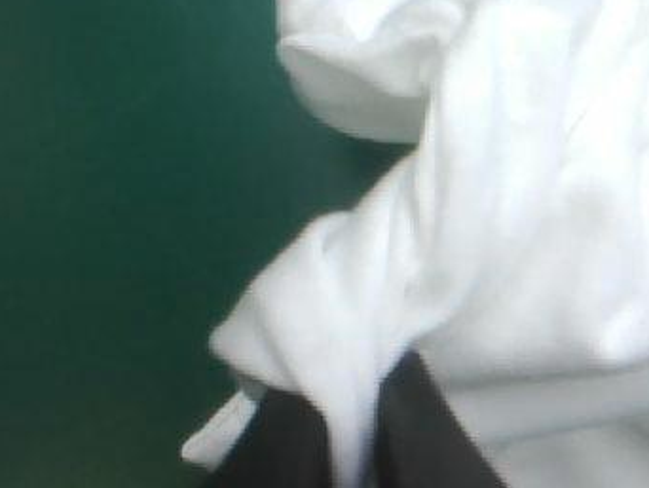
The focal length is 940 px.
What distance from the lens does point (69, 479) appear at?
8.49 inches

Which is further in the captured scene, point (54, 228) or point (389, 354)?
point (54, 228)

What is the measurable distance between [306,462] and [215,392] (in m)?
0.12

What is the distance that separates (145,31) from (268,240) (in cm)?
5.8

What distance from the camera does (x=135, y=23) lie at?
220 millimetres

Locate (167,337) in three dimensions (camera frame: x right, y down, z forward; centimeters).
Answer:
(-3.5, 2.1, 21.4)

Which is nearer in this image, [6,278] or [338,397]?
[338,397]

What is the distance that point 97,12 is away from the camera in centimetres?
22.2

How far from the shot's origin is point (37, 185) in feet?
0.73

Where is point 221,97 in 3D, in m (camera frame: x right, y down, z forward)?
(-0.024, -0.034, 0.216)

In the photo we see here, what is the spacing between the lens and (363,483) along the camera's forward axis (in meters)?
0.10

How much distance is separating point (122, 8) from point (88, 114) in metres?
0.03

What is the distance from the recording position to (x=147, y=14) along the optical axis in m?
0.22

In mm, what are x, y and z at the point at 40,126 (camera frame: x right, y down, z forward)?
(-67, -28, 222)

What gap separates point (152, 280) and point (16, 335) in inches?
1.34

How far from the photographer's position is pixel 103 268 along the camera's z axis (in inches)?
8.56

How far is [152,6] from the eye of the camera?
0.22 meters

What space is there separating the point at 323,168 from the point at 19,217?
0.237 feet

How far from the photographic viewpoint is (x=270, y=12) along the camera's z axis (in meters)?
0.21

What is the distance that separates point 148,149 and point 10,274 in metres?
0.04
